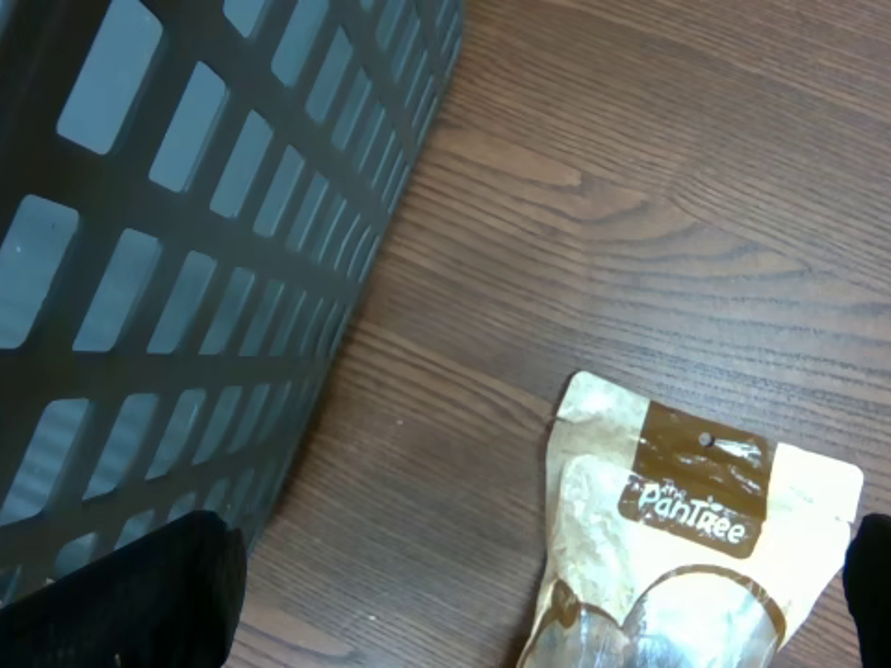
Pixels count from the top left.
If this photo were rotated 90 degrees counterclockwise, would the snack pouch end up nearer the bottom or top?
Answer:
Top.
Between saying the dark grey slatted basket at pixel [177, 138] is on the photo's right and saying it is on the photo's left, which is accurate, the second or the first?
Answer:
The second.
